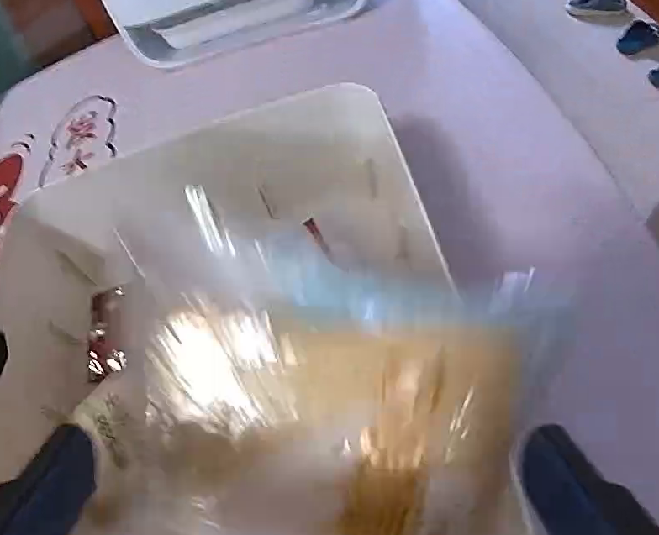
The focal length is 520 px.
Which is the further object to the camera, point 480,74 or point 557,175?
point 480,74

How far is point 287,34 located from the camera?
0.47m

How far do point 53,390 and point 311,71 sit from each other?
0.33 meters

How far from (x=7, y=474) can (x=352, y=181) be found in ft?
0.89

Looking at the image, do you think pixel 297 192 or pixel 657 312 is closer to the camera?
pixel 657 312

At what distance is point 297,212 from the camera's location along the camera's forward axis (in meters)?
0.34

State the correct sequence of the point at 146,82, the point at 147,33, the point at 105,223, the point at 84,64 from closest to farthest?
the point at 105,223
the point at 147,33
the point at 146,82
the point at 84,64

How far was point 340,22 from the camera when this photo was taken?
1.548 feet

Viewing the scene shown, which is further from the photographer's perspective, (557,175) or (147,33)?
(147,33)

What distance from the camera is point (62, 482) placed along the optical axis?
0.294ft

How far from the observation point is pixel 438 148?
1.170 ft

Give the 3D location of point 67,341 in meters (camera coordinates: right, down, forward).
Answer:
(-0.171, 0.048, 0.303)

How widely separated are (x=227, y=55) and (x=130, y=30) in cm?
10.2

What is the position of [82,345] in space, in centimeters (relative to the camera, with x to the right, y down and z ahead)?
(-16.5, 5.2, 31.4)

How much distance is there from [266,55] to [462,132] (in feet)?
0.71

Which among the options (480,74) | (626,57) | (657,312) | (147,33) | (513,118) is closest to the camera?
(657,312)

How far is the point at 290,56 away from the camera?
0.46m

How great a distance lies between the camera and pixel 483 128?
358 millimetres

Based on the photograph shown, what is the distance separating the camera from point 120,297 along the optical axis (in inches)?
13.14

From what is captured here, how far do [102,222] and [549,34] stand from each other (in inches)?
67.42

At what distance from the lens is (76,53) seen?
62.1 cm

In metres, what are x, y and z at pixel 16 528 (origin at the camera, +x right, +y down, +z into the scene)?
(-0.055, 0.046, 0.070)

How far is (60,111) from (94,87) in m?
0.05
